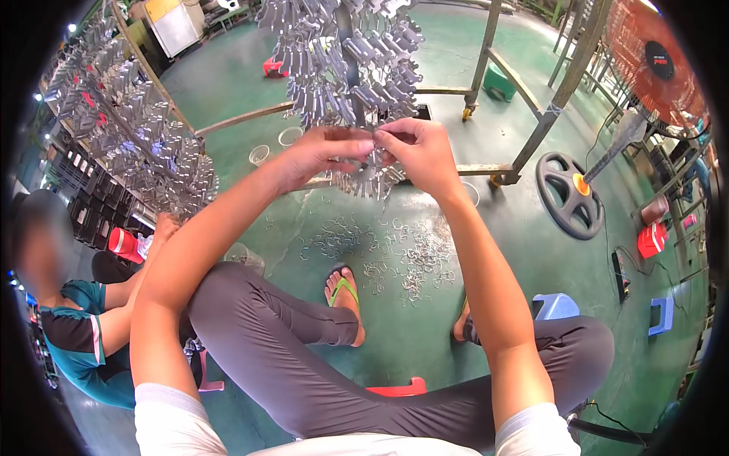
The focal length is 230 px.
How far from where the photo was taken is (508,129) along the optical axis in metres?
0.985

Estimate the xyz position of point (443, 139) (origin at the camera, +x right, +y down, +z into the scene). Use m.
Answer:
(0.095, -0.108, 0.269)

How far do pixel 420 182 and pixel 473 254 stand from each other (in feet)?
0.365

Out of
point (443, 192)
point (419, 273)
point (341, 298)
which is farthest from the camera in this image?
point (419, 273)

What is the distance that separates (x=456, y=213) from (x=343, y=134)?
203 millimetres

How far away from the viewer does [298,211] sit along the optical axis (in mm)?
878

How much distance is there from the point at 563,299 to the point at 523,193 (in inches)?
19.52

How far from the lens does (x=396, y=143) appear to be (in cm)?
28.4

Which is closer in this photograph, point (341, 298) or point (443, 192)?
point (443, 192)

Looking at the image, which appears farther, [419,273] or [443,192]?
[419,273]

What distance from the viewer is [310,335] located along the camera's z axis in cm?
43.1

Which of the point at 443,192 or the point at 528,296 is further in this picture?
the point at 528,296

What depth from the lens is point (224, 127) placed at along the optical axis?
3.127 feet

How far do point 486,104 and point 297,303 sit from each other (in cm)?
130.1

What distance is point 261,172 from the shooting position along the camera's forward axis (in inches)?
10.59

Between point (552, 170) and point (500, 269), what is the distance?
1.034 meters

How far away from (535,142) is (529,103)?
0.127 meters

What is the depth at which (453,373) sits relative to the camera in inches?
24.09

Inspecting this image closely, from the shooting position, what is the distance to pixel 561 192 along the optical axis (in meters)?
0.833

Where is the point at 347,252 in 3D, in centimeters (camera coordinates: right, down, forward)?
(-7.1, 9.2, 80.0)

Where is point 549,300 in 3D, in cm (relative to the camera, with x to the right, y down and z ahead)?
(60.6, 25.1, 57.8)

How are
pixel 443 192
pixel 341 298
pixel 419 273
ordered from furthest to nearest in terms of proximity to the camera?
pixel 419 273, pixel 341 298, pixel 443 192

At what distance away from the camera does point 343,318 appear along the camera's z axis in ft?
1.850
